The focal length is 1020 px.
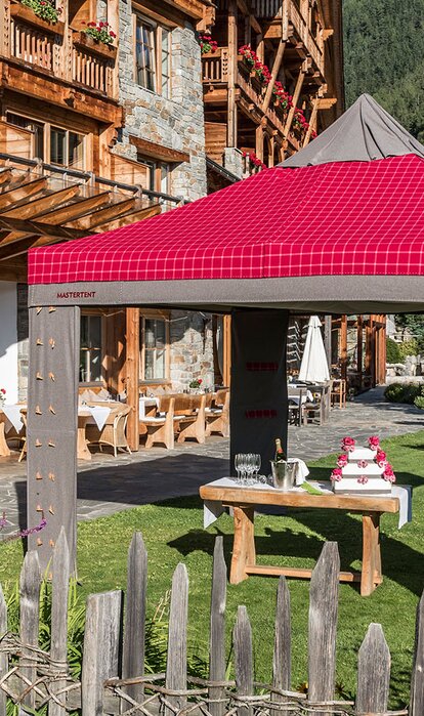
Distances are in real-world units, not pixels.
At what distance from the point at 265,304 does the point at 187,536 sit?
2617mm

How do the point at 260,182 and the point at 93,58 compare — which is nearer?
the point at 260,182

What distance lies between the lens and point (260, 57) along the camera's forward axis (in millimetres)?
25859

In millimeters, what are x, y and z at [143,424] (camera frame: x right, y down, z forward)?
(-1079, 1055, 16203)

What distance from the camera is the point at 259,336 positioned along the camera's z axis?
9.69m

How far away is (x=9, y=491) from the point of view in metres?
11.5

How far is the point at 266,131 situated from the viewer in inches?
1030

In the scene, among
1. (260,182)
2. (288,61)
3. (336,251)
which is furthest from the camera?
(288,61)

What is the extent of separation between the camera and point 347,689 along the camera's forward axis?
16.5 ft

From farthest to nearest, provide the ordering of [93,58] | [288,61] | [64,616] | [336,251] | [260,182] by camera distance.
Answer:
1. [288,61]
2. [93,58]
3. [260,182]
4. [336,251]
5. [64,616]

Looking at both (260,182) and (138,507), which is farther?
(138,507)

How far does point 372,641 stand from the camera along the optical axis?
113 inches

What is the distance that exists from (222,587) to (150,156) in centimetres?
1670

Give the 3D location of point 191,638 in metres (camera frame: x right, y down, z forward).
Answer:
(-0.12, 1.60, 5.84)

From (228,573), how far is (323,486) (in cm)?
107

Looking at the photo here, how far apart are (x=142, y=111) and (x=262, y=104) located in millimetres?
7439

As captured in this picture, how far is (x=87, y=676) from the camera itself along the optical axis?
346 cm

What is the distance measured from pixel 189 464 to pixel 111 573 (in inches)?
261

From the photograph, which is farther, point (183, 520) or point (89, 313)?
point (89, 313)

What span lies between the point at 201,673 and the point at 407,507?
133 inches

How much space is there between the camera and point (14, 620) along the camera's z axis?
4.53 m

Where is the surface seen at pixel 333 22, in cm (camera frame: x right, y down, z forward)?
(409, -1131, 3444)

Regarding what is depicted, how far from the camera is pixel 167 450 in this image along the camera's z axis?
16.2 metres
